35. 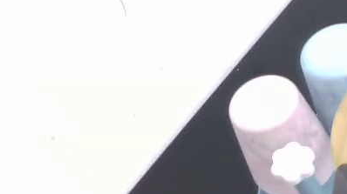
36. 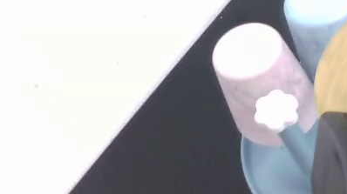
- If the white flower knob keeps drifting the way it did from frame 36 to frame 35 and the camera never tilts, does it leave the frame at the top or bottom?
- Bottom
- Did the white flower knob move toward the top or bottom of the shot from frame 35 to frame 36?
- Top
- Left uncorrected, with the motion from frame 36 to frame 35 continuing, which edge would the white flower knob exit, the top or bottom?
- Bottom
